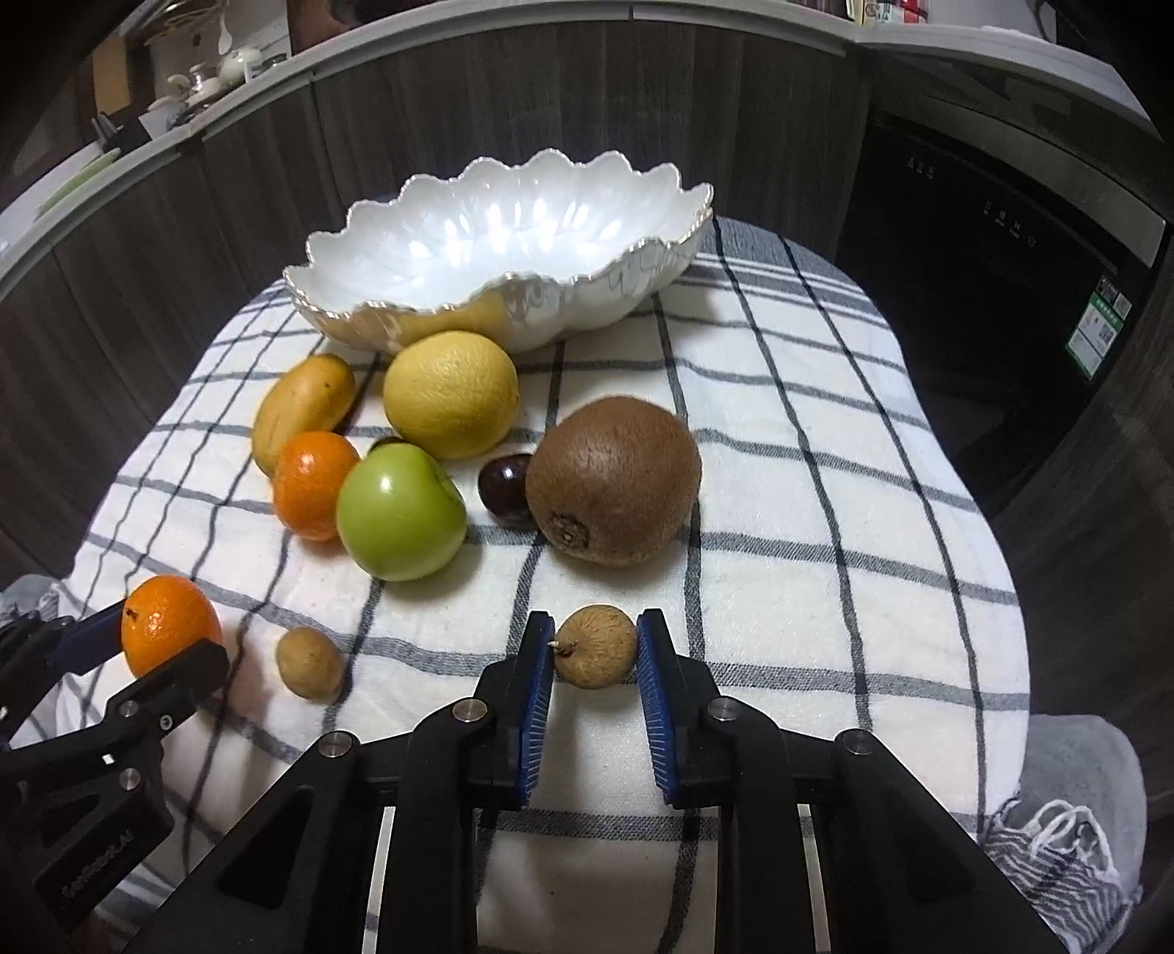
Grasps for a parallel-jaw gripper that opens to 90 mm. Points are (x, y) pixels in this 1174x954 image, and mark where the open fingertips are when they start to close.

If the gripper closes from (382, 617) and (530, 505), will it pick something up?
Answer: No

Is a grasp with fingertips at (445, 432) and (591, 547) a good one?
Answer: No

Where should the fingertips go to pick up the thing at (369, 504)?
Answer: [[340, 587], [483, 488]]

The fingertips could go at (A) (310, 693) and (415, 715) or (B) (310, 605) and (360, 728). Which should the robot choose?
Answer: B

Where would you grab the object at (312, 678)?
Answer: [[296, 726], [345, 614]]

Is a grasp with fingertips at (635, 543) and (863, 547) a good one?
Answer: No

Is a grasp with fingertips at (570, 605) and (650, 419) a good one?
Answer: Yes

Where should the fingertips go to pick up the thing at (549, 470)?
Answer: [[503, 517], [718, 481]]

